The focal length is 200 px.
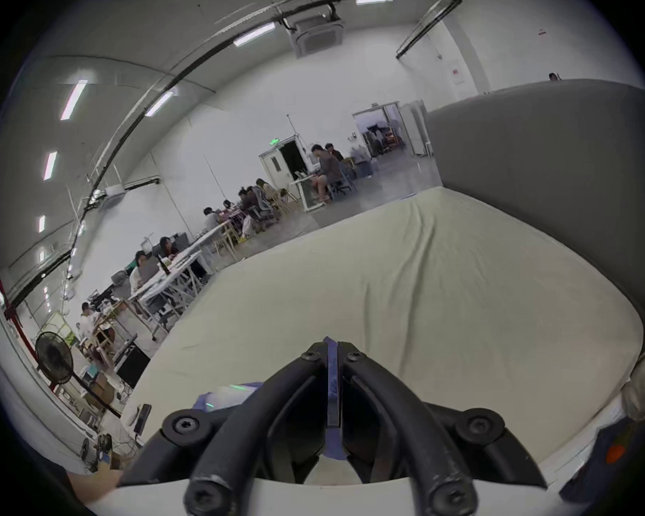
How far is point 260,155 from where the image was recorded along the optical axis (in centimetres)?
636.0

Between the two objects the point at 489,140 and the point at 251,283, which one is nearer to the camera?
the point at 489,140

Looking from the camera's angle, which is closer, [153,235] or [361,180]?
[361,180]

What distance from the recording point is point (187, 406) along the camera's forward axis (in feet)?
1.556

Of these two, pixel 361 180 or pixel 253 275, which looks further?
pixel 361 180

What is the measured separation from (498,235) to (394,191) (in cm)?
315.2

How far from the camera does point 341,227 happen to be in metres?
1.296

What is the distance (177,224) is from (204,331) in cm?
917.3

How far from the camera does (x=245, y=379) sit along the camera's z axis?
0.520m

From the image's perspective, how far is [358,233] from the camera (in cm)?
109.4

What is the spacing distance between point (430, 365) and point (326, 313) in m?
0.368

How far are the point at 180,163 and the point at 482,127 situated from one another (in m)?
9.241

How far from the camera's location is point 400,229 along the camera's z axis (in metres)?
0.923

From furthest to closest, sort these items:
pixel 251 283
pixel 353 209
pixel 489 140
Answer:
pixel 353 209, pixel 251 283, pixel 489 140

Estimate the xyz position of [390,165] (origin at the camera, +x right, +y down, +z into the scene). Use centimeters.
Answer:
(219.2, -300.3, 593.1)

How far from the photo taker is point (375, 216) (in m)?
1.214

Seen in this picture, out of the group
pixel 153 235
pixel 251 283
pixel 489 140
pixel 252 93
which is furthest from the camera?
pixel 153 235

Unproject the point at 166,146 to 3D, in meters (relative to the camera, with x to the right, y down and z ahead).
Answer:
(-6.484, -4.521, 5.954)

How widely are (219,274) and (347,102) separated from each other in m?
6.747

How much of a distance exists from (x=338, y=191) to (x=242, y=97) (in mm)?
5162

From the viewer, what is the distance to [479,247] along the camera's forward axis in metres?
0.558

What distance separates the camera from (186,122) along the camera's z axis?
5574mm

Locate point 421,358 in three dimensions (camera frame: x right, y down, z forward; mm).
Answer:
(214, 220, 375)
